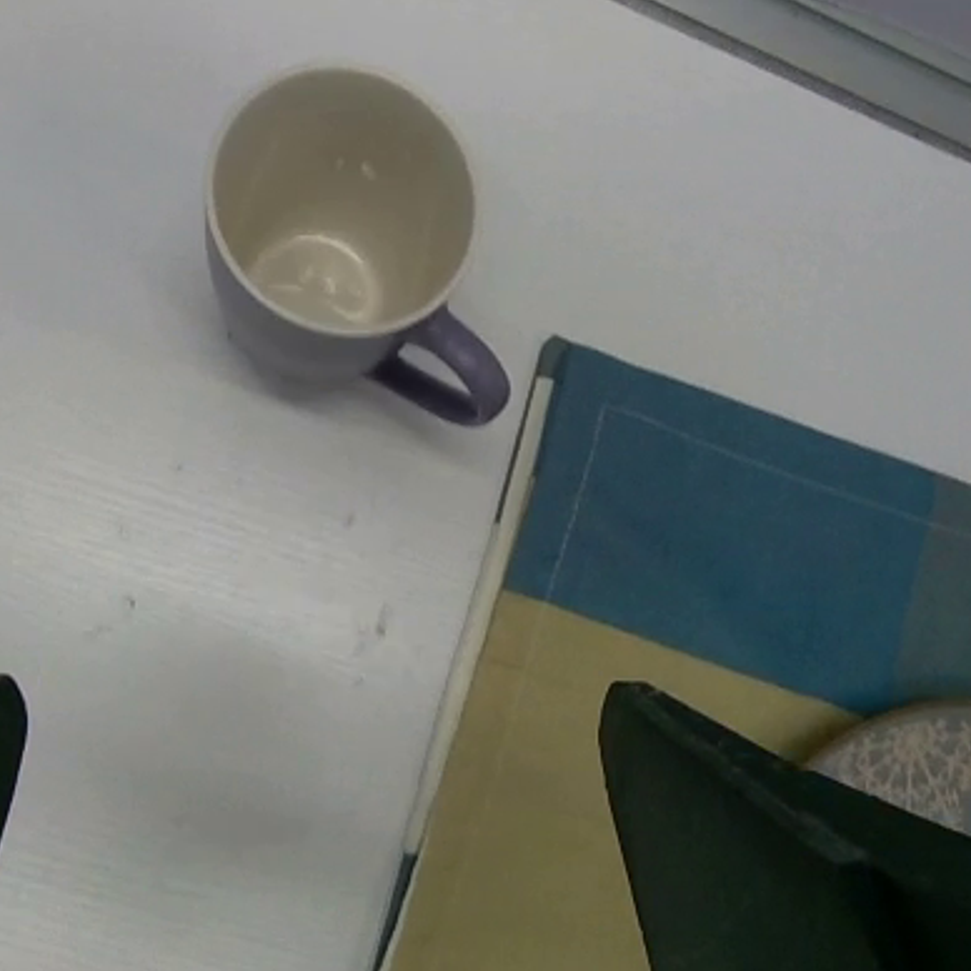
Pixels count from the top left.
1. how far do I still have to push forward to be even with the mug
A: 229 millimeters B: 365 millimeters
A
